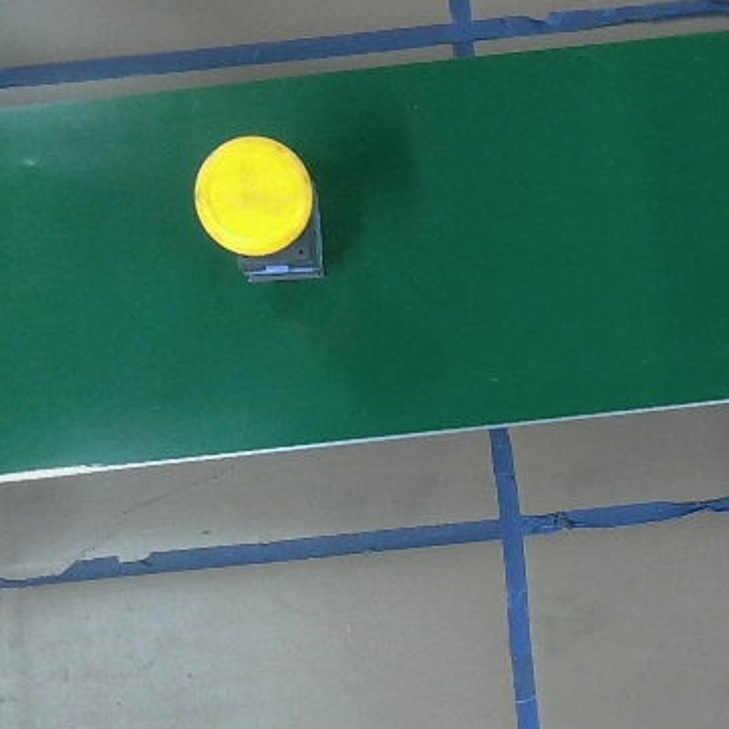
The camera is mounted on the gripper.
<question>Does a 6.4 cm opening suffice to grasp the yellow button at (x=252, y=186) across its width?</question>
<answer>Yes</answer>
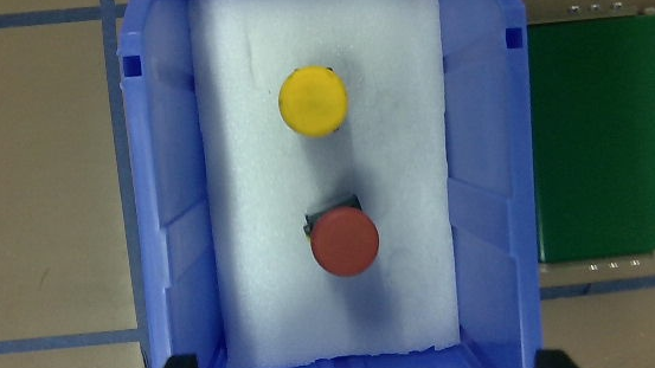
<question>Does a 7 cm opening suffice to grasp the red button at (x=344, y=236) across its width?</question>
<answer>Yes</answer>
